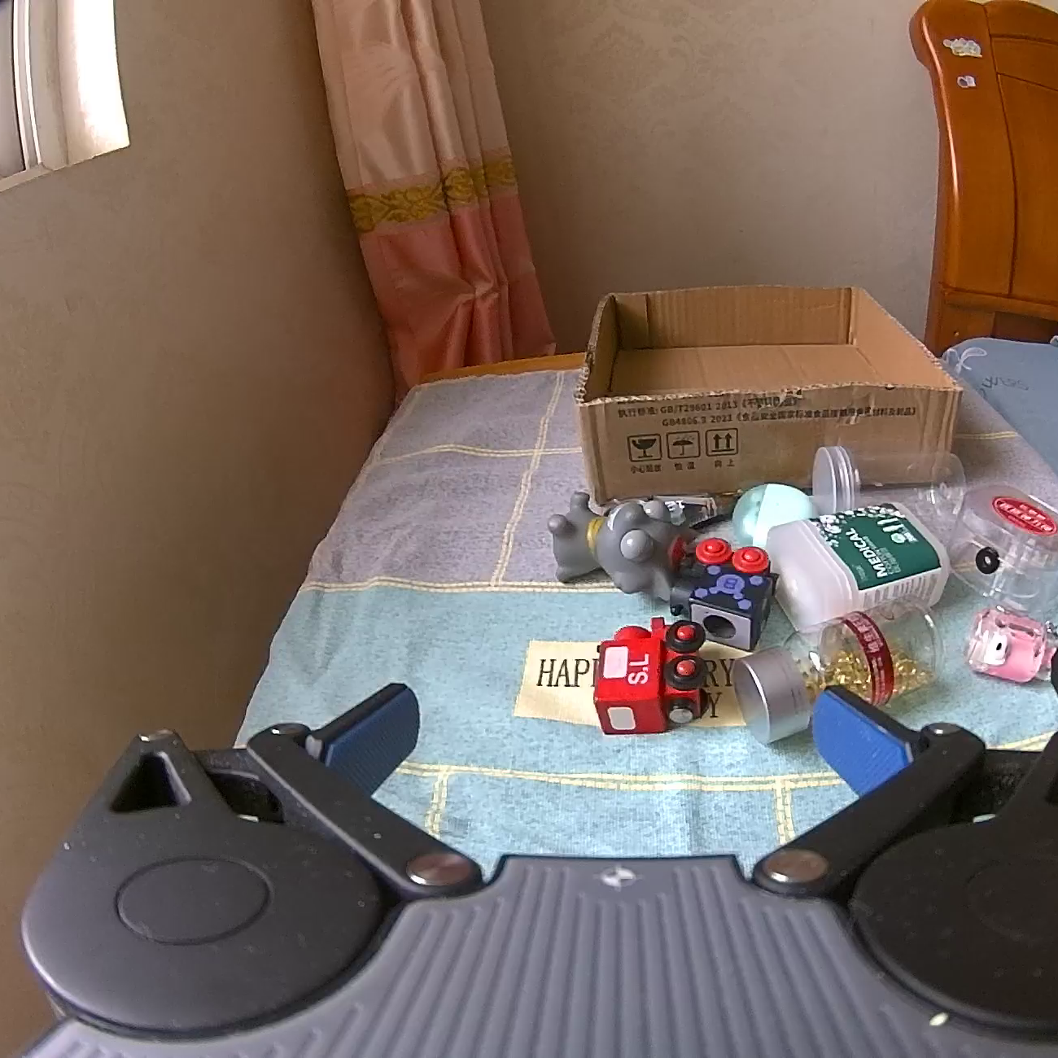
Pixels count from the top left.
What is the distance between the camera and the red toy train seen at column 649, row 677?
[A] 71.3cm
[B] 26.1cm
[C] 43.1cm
B
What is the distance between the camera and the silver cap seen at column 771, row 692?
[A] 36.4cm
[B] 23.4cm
B
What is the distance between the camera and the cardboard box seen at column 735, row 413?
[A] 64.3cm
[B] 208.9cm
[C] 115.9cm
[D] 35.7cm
D
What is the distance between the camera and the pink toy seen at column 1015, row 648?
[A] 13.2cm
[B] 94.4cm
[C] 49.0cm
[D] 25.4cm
D
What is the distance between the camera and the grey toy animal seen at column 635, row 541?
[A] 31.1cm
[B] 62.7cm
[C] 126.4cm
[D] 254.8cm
A
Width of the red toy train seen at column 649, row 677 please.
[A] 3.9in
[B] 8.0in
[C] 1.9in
C
